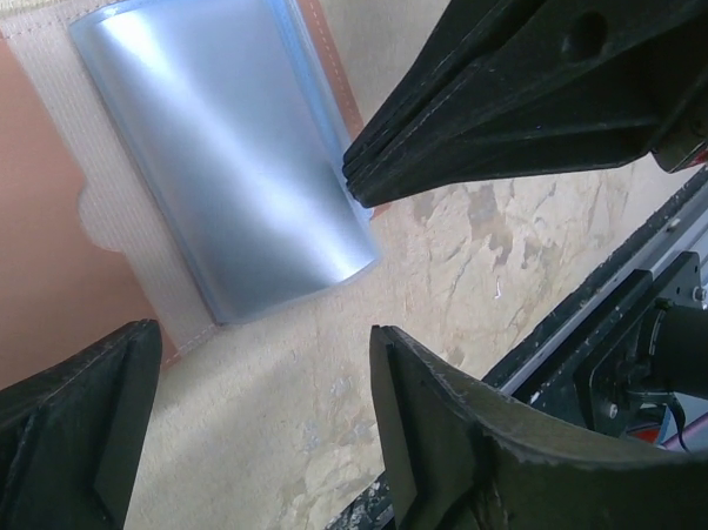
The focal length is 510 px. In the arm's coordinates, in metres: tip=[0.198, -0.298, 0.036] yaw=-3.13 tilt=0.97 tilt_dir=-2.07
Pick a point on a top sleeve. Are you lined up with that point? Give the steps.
Top sleeve: at (231, 166)
Spot straight below the gripper: (226, 322)
Offset right in the picture ≈ -0.005 m
Offset up in the picture ≈ 0.049 m
Picture right, in the arm's axes = (cos(yaw), sin(yaw)) = (cos(-3.13), sin(-3.13)) = (-1.000, -0.012)
Picture up, in the arm's axes = (-sin(yaw), cos(yaw)) = (0.012, -1.000)
Move = offset right * picture right + offset up * picture up = -0.005 * (-1.000, -0.012) + 0.049 * (0.012, -1.000) = (0.006, -0.049) m
Goal = tip + move = (0.198, -0.298) + (0.006, -0.049) = (0.204, -0.347) m
Length of the move = sqrt(0.006^2 + (-0.049)^2) = 0.049 m
Lined up (within 0.02 m)? 0.049 >= 0.02, so no
